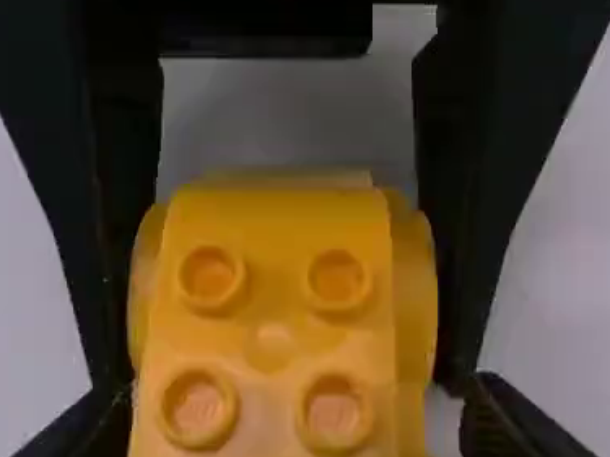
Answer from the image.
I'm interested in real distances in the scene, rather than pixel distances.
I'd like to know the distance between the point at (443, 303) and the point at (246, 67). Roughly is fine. About 95 mm.
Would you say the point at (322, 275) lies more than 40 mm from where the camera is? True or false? True
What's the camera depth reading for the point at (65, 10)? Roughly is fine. The point at (65, 10) sits about 89 mm away.
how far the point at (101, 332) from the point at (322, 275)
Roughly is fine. Just about 48 mm.
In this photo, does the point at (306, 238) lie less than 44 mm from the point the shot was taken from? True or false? False
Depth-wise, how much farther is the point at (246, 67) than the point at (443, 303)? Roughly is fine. Looks like 60 mm.
